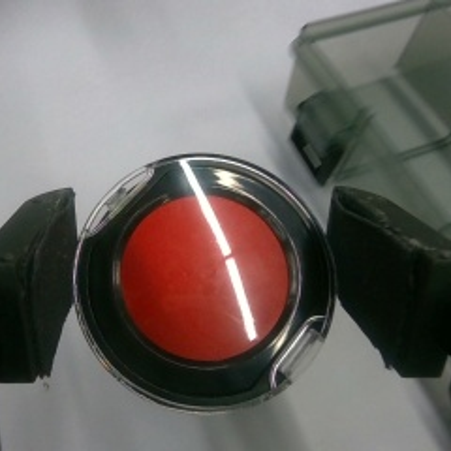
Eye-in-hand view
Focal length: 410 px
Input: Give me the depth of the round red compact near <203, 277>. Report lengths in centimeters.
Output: 8.5 cm.
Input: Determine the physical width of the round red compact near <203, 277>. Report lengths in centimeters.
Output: 5.5 cm.
